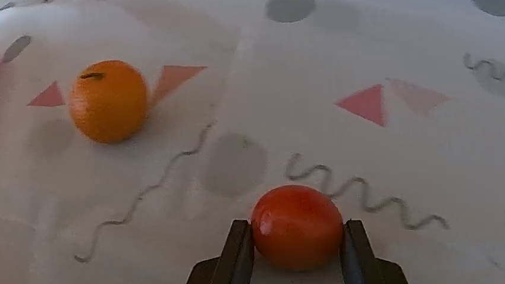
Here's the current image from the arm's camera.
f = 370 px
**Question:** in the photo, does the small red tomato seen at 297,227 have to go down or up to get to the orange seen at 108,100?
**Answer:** Up.

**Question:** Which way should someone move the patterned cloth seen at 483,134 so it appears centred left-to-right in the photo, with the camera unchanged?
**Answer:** Left.

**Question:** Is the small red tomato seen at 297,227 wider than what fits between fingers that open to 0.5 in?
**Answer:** Yes.

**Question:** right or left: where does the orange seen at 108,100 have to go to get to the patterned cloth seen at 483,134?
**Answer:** Right.

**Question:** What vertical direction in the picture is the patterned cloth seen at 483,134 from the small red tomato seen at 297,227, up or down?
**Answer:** Up.

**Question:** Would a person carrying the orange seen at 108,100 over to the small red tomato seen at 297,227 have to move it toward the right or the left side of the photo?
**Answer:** Right.

